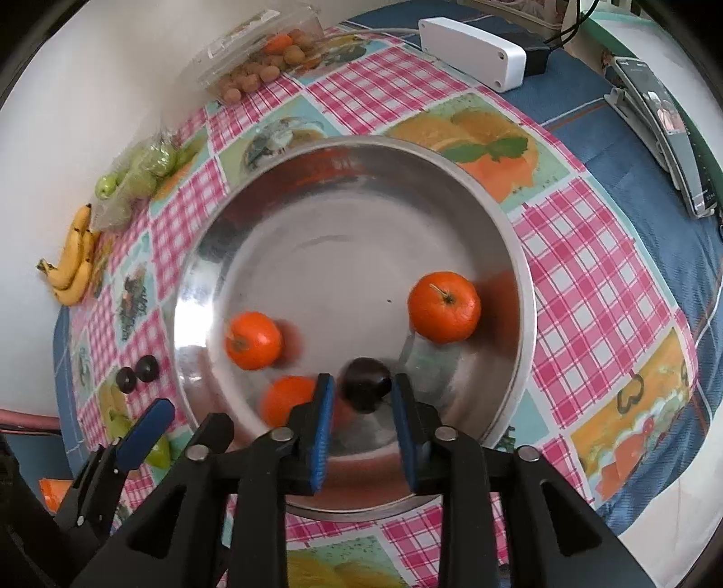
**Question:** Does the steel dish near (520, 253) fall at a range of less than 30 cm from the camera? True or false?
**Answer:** true

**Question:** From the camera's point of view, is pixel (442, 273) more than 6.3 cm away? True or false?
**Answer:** true

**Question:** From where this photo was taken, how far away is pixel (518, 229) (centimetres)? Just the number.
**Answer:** 14.5

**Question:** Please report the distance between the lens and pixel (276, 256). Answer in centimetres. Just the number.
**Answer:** 19.0

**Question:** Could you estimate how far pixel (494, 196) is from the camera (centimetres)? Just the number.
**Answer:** 15.3

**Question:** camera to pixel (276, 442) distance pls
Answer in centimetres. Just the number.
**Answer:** 7.2

